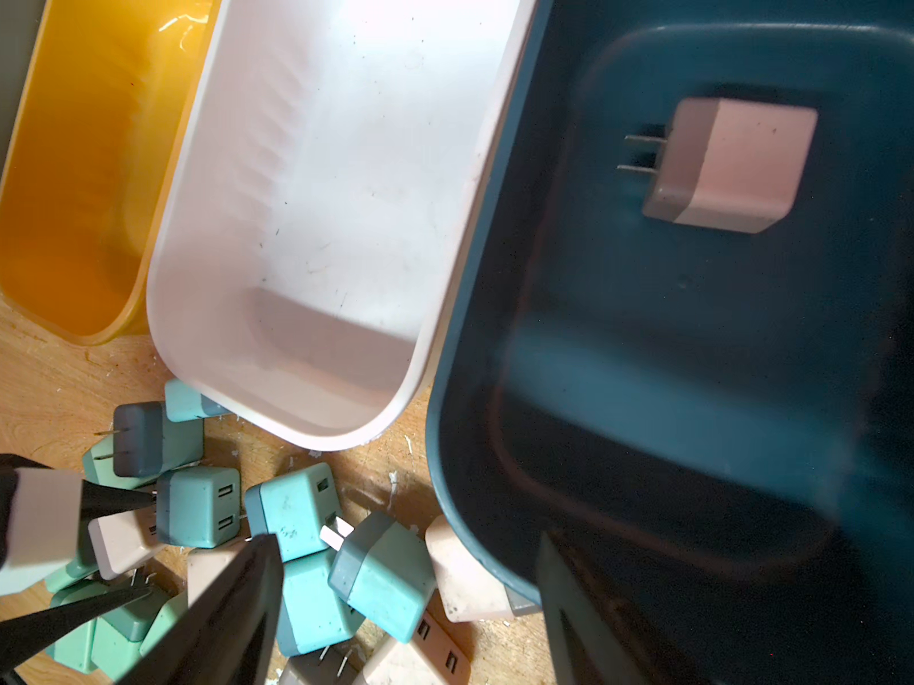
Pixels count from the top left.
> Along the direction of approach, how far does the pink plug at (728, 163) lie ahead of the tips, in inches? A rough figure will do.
4 in.
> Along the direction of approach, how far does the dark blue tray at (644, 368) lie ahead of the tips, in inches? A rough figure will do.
4 in.
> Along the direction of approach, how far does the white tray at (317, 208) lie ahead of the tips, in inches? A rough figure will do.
8 in.
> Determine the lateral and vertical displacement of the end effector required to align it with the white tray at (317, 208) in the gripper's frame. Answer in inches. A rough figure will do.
To center the white tray at (317, 208) on the tool axis, the gripper moves 2 in to the left and 2 in up.
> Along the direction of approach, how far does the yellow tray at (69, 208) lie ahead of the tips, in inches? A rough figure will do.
10 in.
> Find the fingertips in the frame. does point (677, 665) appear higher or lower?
In the frame, point (677, 665) appears lower than the fingertips.
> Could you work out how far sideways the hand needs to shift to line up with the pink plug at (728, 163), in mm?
For the pink plug at (728, 163): 122 mm to the right.
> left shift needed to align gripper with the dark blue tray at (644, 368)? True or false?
False.
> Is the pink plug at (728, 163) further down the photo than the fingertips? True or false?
False.
